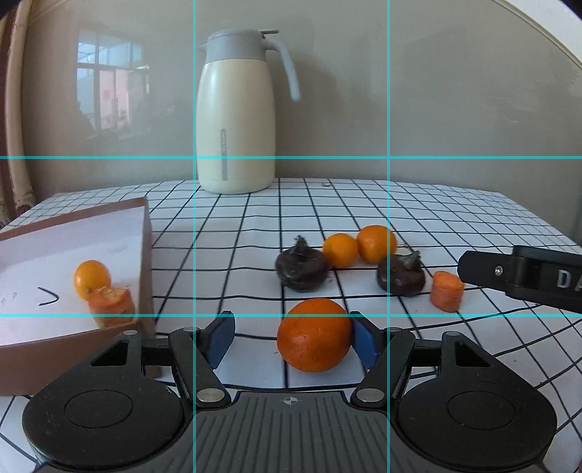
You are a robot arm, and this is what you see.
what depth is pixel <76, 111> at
16 in
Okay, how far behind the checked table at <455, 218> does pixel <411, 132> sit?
5 in
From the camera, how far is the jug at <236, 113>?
14 in
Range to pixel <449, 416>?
2 in
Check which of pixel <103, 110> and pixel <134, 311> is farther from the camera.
pixel <103, 110>
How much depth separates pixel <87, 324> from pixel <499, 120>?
12 in
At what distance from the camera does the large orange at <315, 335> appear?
5 in
